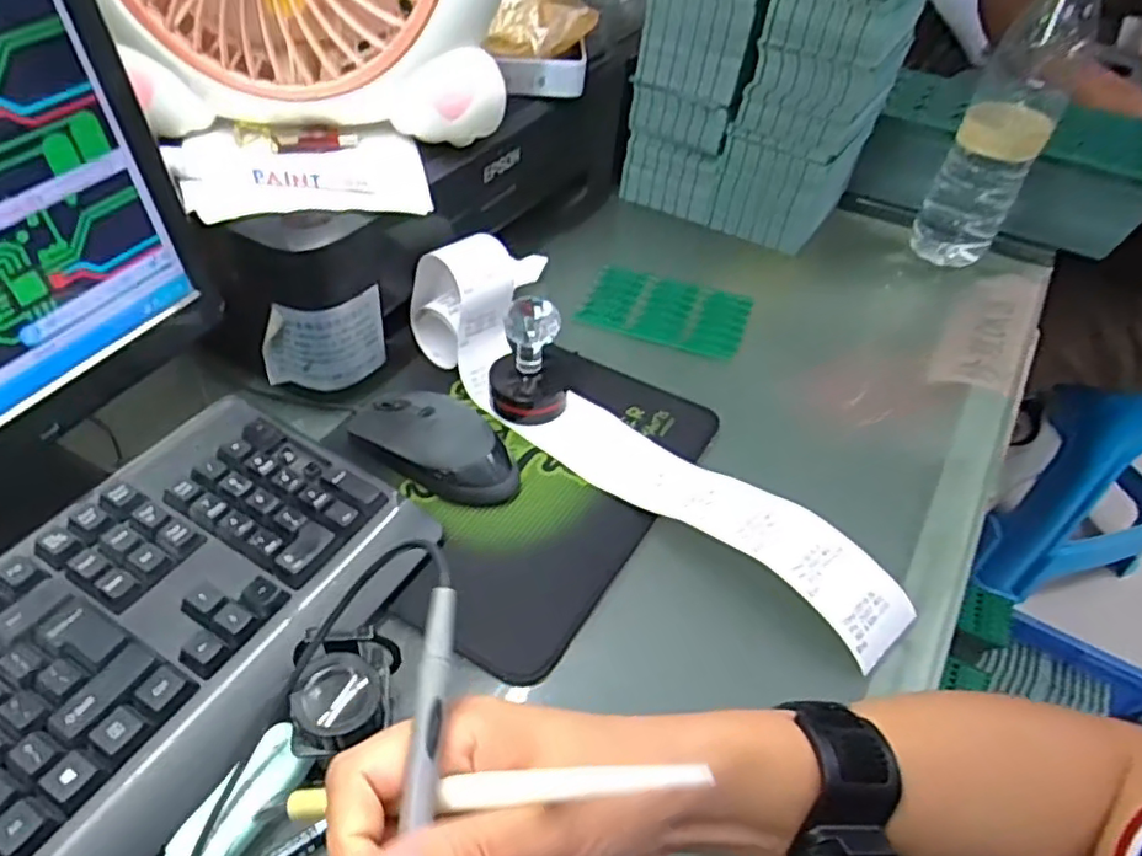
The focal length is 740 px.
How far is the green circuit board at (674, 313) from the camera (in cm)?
58.0
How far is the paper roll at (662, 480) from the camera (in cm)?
44.8
